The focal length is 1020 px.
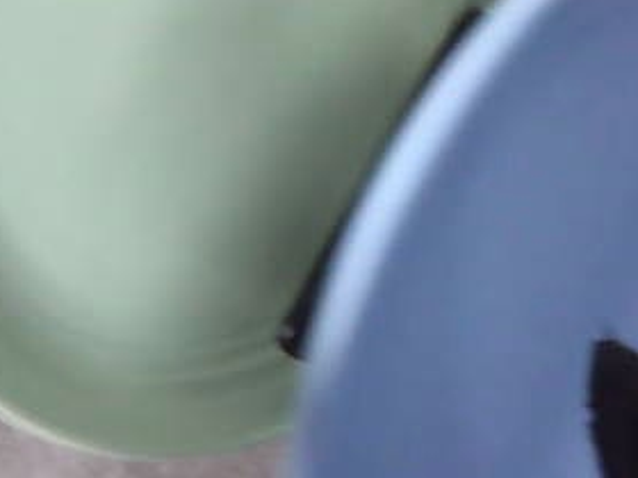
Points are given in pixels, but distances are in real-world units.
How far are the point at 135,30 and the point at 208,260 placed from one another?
0.07 m

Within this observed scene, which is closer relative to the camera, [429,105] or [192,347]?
[429,105]

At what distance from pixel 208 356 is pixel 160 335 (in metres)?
0.02

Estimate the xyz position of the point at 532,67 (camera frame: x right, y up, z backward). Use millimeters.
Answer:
(30, 24, -144)

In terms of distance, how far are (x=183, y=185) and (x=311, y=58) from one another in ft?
0.17

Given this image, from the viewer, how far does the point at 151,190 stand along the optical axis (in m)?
0.28

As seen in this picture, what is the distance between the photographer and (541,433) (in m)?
0.18

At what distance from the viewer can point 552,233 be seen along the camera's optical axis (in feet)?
0.55

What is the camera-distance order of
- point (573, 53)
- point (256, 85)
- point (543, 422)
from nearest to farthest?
1. point (573, 53)
2. point (543, 422)
3. point (256, 85)

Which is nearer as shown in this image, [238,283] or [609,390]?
[609,390]

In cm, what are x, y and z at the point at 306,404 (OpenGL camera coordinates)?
(-0.2, -2.0, -13.0)

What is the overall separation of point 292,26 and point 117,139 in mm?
59

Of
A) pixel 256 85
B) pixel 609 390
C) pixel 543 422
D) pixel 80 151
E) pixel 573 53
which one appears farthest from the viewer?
pixel 256 85

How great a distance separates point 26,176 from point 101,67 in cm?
3.4

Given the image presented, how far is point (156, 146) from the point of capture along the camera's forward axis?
27.2 cm

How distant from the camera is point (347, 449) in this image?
5.55 inches

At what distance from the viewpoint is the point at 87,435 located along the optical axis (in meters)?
0.27

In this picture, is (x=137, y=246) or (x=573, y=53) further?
(x=137, y=246)

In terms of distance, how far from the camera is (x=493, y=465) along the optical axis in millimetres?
177

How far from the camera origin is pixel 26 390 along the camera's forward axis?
0.26m

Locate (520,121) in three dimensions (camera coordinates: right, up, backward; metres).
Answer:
(0.030, 0.017, -0.152)

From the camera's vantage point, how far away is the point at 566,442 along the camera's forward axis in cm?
18.8

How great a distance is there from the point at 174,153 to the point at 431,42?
88 millimetres
